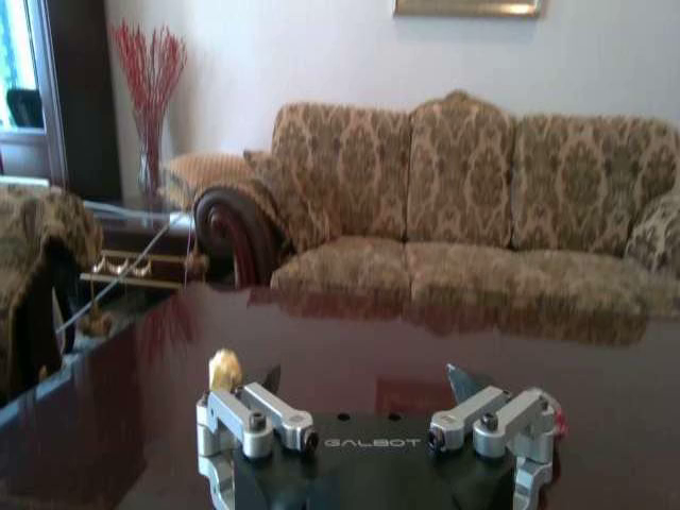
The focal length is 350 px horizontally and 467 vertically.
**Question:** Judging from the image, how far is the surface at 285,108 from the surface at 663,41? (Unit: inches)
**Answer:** Roughly 80.4 in in a straight line.

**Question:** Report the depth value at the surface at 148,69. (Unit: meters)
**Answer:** About 2.030 m.

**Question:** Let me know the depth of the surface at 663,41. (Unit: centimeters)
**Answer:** Close to 184.3 cm.

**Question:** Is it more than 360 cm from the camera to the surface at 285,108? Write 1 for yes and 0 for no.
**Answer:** 0

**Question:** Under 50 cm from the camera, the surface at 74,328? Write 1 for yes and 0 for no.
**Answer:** 0

